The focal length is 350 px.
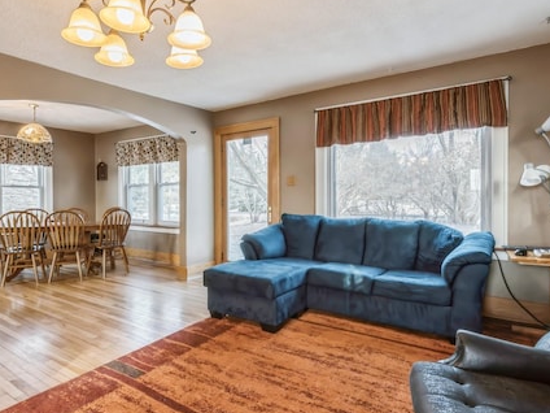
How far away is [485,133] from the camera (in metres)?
3.53

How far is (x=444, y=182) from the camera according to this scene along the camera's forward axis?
373 cm

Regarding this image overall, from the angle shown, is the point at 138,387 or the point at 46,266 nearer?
the point at 138,387

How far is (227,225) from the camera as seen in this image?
5184 mm

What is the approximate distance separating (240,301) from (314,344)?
71 centimetres

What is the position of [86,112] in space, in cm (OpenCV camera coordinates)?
(-290, -144, 509)

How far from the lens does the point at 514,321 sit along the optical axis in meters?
3.09

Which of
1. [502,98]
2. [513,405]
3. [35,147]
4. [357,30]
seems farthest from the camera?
[35,147]

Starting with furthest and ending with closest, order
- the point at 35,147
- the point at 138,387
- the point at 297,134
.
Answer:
the point at 35,147 → the point at 297,134 → the point at 138,387

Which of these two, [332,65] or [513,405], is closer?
[513,405]

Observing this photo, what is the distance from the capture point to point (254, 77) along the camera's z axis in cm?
378

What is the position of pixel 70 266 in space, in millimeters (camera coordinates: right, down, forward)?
(-3325, 977, 5419)

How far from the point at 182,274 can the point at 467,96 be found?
3897 millimetres

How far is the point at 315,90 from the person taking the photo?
172 inches

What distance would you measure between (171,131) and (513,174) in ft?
12.4

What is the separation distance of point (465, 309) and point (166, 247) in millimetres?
4674

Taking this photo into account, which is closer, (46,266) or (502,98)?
(502,98)

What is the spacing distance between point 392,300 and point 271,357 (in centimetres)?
114

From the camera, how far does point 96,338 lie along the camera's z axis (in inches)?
107

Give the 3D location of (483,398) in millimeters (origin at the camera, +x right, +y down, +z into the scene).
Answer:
(731, 680, 1325)

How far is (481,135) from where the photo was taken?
3553 millimetres

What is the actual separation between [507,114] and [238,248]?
11.4 ft

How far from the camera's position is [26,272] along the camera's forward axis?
16.5 ft
